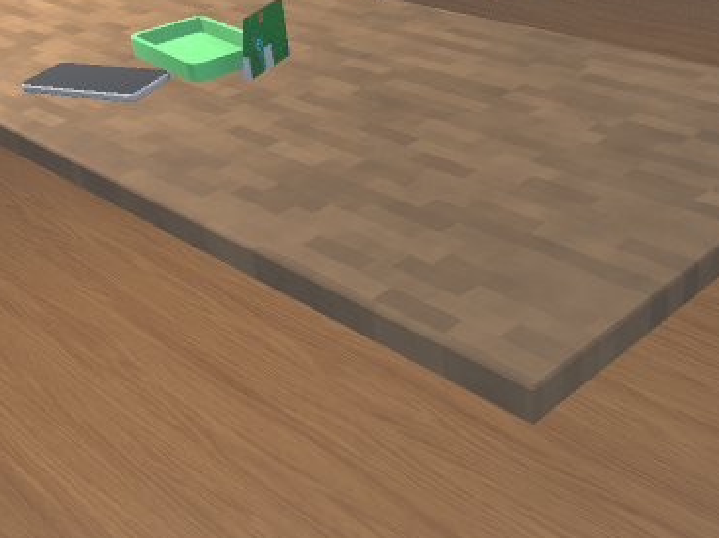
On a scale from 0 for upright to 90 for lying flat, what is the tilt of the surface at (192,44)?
88°
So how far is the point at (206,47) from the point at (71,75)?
16.0 centimeters
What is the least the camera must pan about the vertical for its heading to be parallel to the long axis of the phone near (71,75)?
62°
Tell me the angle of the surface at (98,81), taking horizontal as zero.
1°
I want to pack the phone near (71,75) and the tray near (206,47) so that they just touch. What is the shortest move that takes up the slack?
0.9 centimeters
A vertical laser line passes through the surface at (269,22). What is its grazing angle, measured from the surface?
0°
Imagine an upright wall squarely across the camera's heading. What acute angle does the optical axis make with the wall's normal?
31°
